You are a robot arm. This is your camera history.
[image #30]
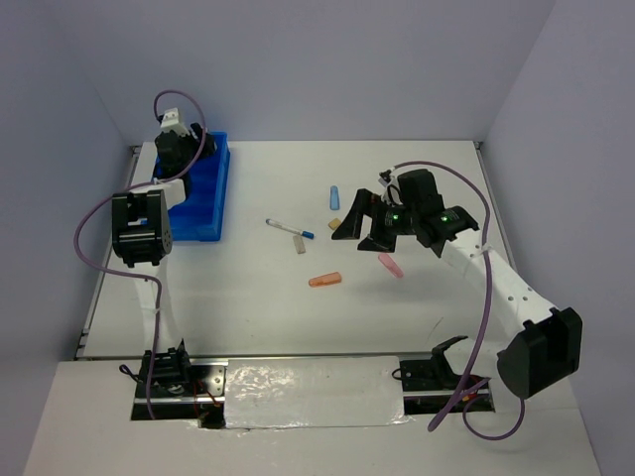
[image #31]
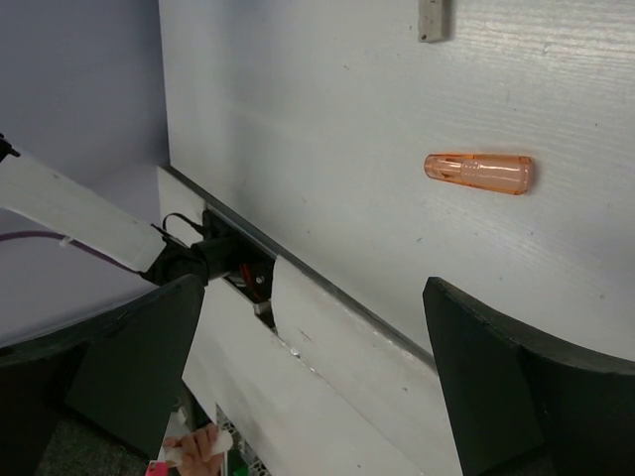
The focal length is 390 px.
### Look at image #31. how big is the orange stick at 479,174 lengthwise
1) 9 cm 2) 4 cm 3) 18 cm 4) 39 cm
1)

